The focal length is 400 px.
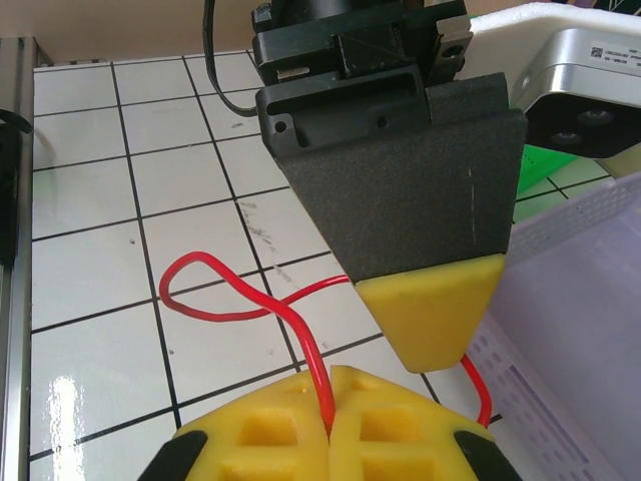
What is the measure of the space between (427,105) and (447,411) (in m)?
0.069

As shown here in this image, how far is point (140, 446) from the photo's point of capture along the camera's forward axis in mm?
286

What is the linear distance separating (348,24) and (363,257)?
2.44 inches

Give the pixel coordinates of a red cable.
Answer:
(256, 298)

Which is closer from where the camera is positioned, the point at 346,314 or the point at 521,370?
the point at 521,370

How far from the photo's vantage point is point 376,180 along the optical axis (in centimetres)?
9.1

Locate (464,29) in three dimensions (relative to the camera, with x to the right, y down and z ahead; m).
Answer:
(0.039, -0.059, 0.107)

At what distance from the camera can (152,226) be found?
0.404 meters

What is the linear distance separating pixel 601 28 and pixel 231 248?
335 mm

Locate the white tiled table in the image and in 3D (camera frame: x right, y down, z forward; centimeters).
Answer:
[89, 201], at (-24.3, -4.5, 41.4)

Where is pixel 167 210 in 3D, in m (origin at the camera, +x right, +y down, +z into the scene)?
(-0.162, -0.036, 0.418)

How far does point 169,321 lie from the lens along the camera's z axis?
345 millimetres

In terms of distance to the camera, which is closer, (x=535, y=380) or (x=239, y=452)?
(x=239, y=452)

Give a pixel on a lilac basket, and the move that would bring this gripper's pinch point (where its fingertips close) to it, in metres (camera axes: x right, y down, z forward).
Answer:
[586,330], offset (0.259, 0.049, 0.291)

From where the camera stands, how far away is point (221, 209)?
42.7 cm

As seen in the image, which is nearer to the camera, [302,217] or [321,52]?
[321,52]

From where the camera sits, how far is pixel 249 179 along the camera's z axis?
1.503 ft

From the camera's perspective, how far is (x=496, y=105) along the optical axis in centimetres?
9.5

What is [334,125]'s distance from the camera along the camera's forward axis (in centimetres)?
10.3

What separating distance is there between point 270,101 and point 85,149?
1.477 ft
